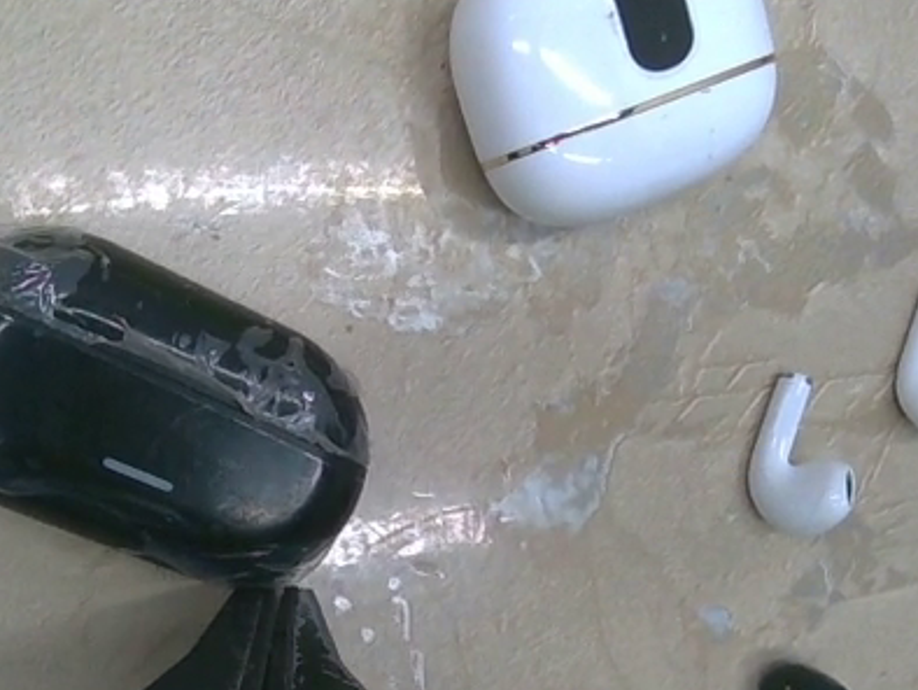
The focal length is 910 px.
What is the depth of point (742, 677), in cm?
18.8
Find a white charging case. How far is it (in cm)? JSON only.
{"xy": [616, 75], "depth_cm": 13.5}
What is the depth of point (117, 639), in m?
0.148
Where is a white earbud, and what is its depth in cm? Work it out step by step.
Location: (807, 497)
Opposite edges: (767, 411), (824, 531)
Span in pixels = √((824 - 767)² + (531 - 411)²) = 133 px
Physical span ≈ 2.5 cm
Depth = focal length · physical span / span in pixels = 910 · 2.5 / 133 = 17.1 cm
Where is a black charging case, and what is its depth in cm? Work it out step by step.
Location: (103, 392)
Opposite edges: (77, 529), (197, 284)
Span in pixels = √((197 - 77)² + (529 - 284)²) = 273 px
Physical span ≈ 3.7 cm
Depth = focal length · physical span / span in pixels = 910 · 3.7 / 273 = 12.3 cm
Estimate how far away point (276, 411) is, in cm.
12.4
